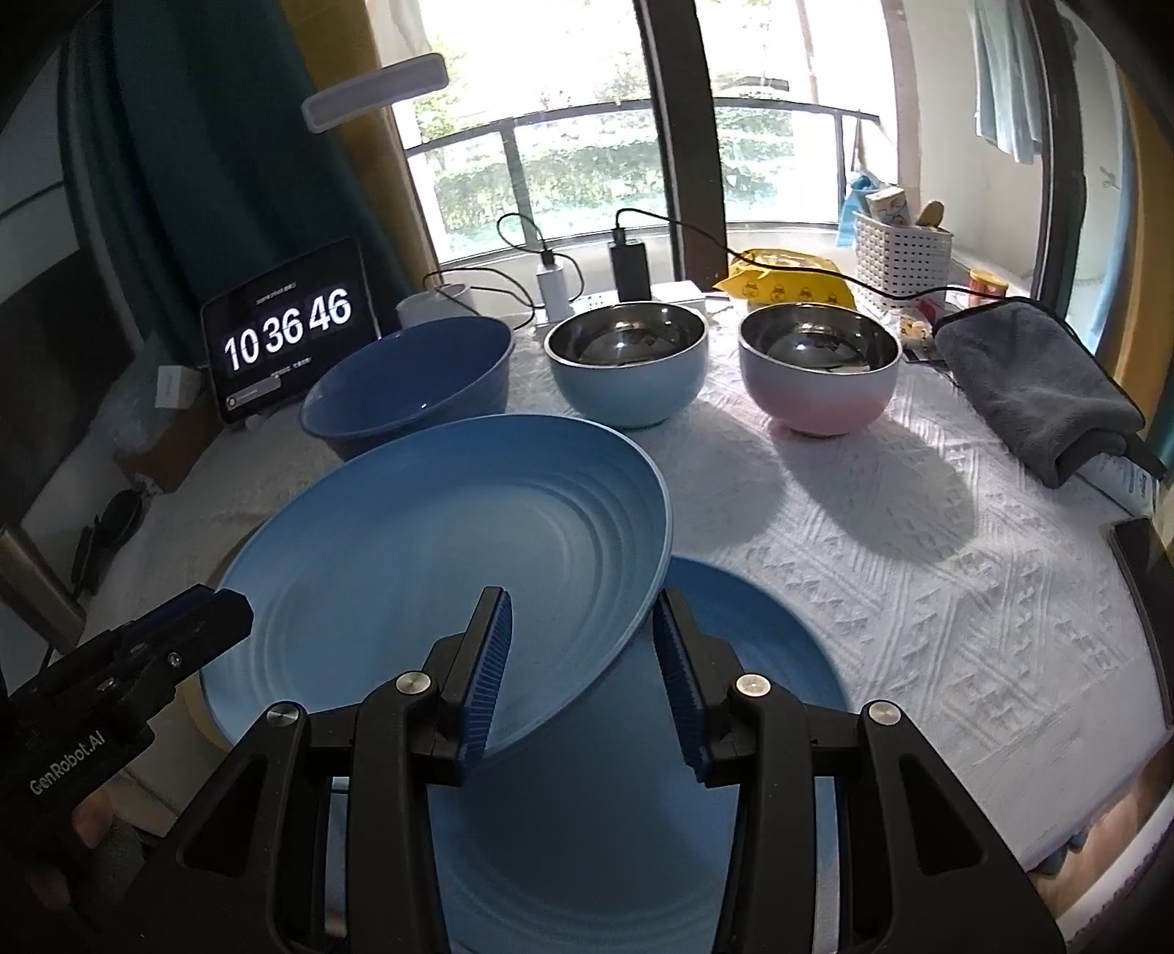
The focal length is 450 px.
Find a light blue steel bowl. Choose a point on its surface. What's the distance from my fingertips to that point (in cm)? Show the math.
Where the fingertips would meet: at (584, 604), depth ≈ 12.9 cm
Light blue steel bowl: at (626, 373), depth ≈ 26.8 cm
Forward = object depth − fingertip depth = 26.8 − 12.9 = 13.9 cm
Right of the fingertips ≈ 2.6 cm
Down from the fingertips ≈ -10.1 cm
Distance = √(forward² + right² + down²) = √(13.9² + 2.6² + (-10.1)²) = 17.4 cm
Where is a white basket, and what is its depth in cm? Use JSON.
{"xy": [903, 249], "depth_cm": 33.4}
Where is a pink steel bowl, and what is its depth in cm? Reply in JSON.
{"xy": [819, 382], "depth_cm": 23.0}
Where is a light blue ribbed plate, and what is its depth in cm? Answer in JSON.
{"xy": [439, 572], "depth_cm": 18.5}
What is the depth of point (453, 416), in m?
0.251
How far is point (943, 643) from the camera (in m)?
0.156
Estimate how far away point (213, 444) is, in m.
0.450
